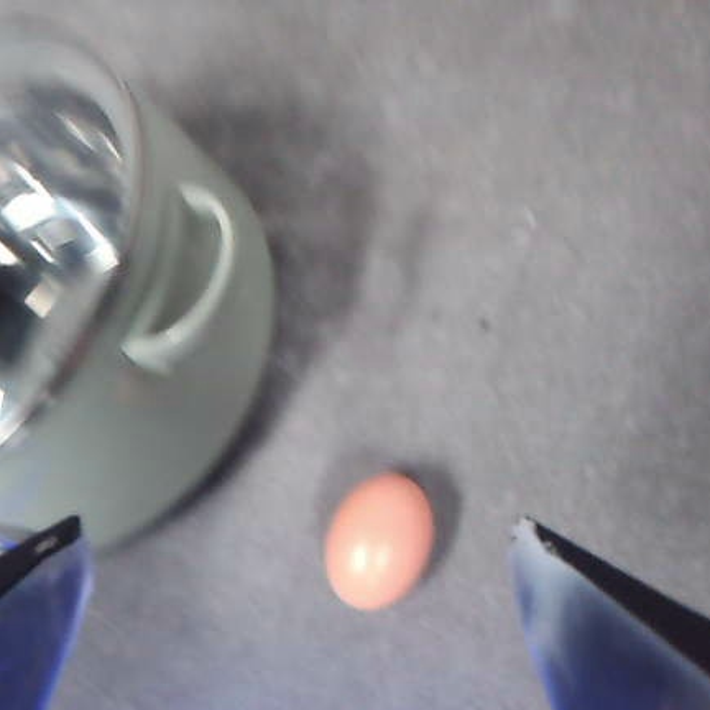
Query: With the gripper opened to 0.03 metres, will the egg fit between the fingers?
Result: nope
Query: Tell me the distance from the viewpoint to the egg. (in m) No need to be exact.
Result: 0.31 metres
